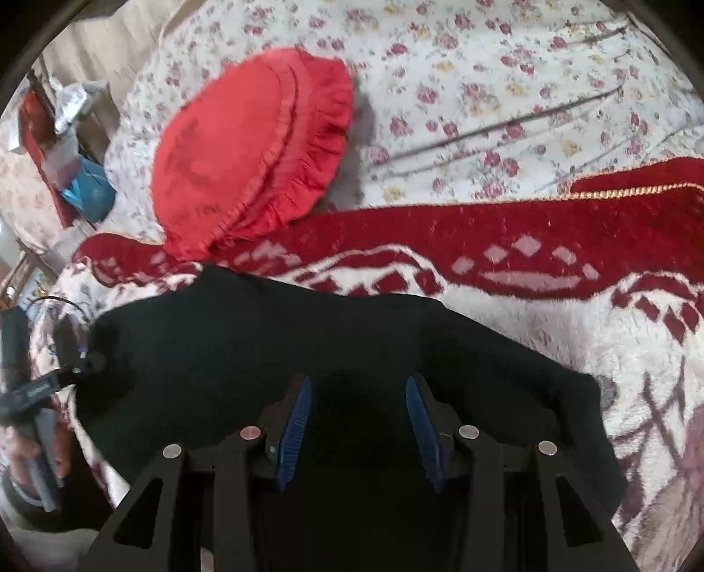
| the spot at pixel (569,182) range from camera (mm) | 233 |
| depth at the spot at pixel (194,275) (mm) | 298 |
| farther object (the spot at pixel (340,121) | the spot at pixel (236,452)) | spot at pixel (340,121) |
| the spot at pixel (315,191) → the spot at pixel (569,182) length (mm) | 327 |
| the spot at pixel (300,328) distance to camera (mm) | 167 |
